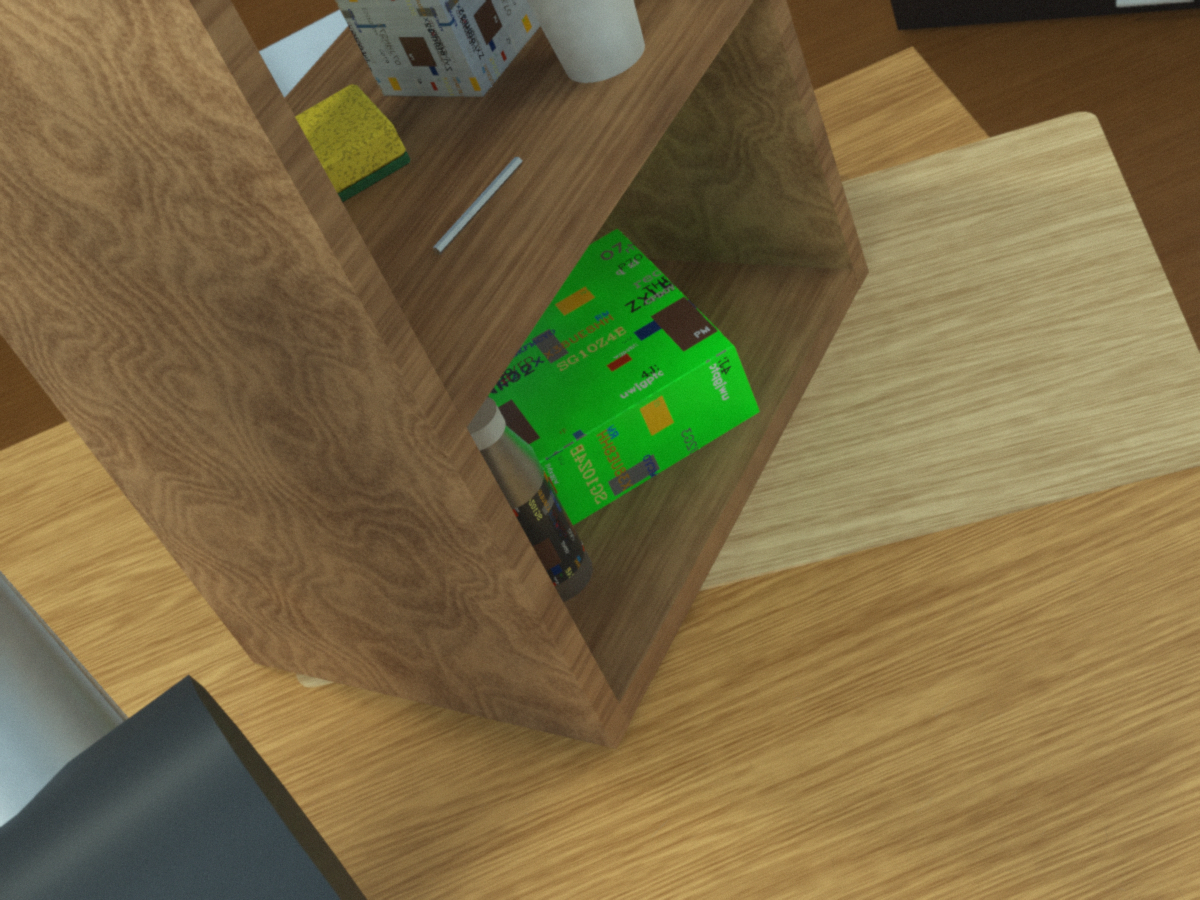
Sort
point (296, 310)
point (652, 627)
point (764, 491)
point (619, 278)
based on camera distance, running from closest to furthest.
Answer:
point (296, 310) → point (652, 627) → point (764, 491) → point (619, 278)

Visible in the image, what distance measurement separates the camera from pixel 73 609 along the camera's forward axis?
3.892 feet

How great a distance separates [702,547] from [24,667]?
0.58 m

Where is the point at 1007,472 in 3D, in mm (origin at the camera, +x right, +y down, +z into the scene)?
(235, 13, 979)

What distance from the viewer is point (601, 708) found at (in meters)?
0.92

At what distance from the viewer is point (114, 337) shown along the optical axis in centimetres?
84.2

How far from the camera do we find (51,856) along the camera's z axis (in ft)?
1.29

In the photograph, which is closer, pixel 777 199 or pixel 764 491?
pixel 764 491

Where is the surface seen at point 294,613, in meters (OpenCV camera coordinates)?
(-0.179, 0.096, 0.995)

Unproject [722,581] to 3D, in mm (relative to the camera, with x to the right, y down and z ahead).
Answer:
(72, 77, 994)

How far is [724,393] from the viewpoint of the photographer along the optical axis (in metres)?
1.04

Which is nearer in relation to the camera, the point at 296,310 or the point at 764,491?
the point at 296,310

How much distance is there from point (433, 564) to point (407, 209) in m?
0.19

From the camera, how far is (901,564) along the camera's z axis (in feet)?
3.15

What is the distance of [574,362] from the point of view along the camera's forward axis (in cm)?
106.2

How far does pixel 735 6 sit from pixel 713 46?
0.03m

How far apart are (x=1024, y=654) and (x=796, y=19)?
217.0 cm

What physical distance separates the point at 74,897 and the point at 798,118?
0.77 metres

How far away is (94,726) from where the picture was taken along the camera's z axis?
1.470 ft

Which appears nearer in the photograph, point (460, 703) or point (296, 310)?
point (296, 310)

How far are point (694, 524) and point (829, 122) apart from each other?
0.42m

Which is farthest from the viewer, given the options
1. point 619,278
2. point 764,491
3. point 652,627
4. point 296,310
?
point 619,278

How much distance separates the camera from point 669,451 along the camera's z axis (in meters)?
1.04
